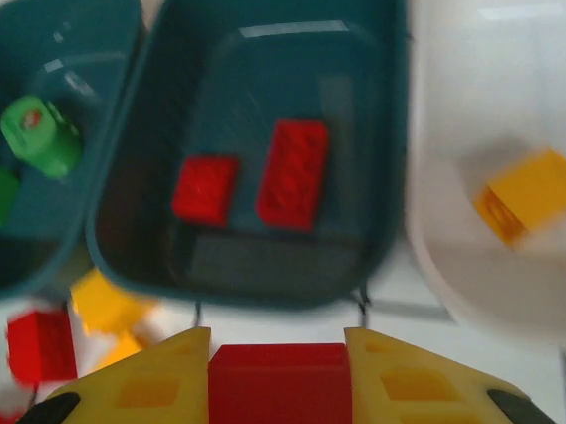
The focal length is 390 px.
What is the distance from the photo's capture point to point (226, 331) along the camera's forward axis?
0.237m

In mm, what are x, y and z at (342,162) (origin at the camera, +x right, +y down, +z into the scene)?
(39, -33, 261)

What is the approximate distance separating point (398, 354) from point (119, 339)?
8.48 inches

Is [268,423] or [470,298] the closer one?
[268,423]

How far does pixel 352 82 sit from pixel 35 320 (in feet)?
0.856

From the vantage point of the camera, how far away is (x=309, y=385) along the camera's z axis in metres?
0.082

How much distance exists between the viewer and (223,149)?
0.932ft

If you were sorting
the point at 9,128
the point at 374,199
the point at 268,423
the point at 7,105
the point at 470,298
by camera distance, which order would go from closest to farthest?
the point at 268,423, the point at 470,298, the point at 374,199, the point at 9,128, the point at 7,105

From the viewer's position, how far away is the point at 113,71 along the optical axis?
338 millimetres

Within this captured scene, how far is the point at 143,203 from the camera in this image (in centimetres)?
24.6

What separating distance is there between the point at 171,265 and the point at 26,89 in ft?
0.766

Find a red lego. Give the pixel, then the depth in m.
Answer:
(280, 401), 0.081 m

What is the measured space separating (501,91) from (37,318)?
1.074ft

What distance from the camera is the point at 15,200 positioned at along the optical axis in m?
0.306

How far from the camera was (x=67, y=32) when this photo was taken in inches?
12.86

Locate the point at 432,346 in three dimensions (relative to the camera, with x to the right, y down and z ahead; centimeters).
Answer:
(8.0, 7.2, 21.3)

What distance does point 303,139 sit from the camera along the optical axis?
0.246 metres

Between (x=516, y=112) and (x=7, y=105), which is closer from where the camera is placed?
(x=516, y=112)
